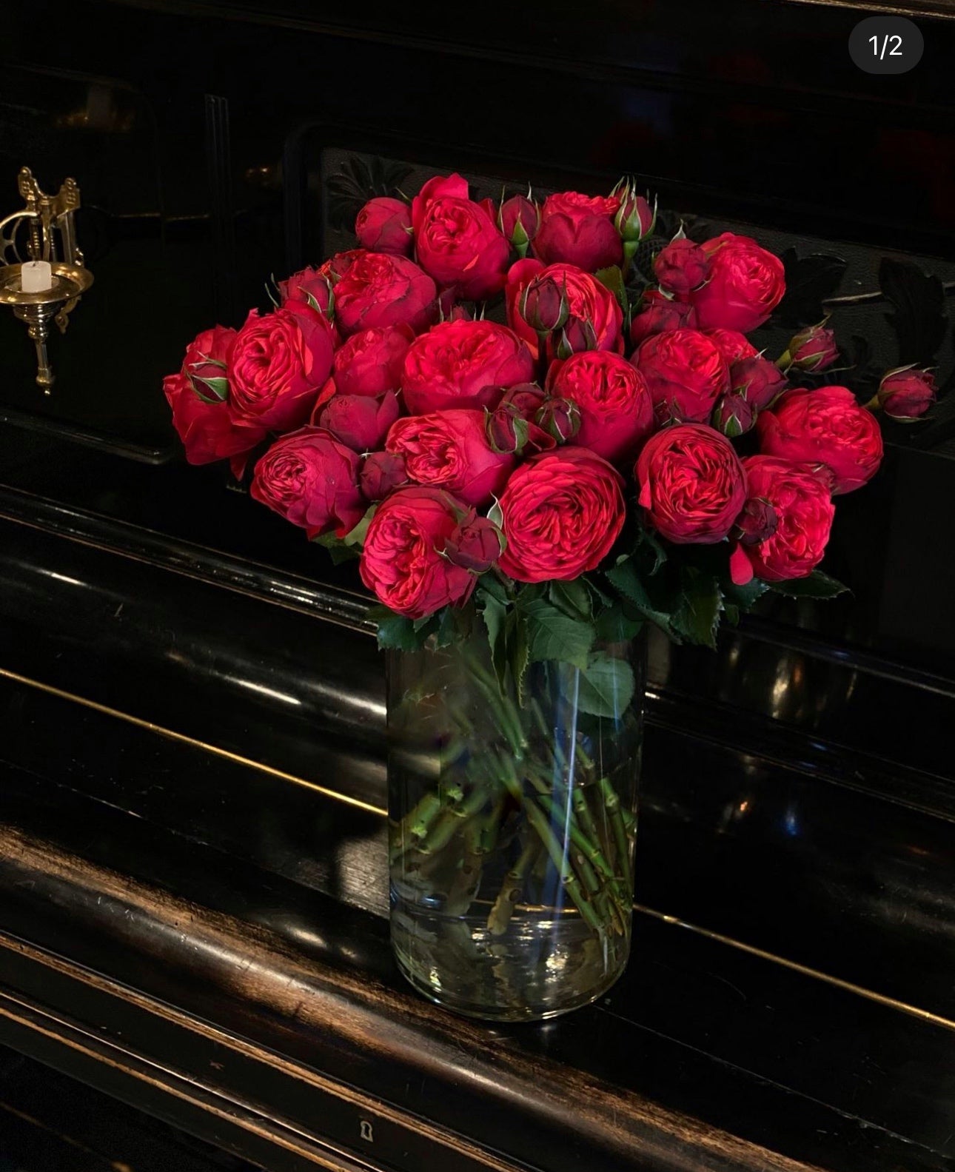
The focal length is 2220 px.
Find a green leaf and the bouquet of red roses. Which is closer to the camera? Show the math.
Green leaf: at (518, 651), depth ≈ 137.6 cm
Bouquet of red roses: at (534, 526), depth ≈ 124.0 cm
Compare the depths: 124.0 < 137.6
Closer to the camera: bouquet of red roses
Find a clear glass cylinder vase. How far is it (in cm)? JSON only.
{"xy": [511, 828], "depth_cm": 148.7}
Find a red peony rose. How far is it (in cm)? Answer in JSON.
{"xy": [207, 401], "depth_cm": 134.7}
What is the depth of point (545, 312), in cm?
128.7
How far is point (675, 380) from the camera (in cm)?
129.0
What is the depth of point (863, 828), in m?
1.674
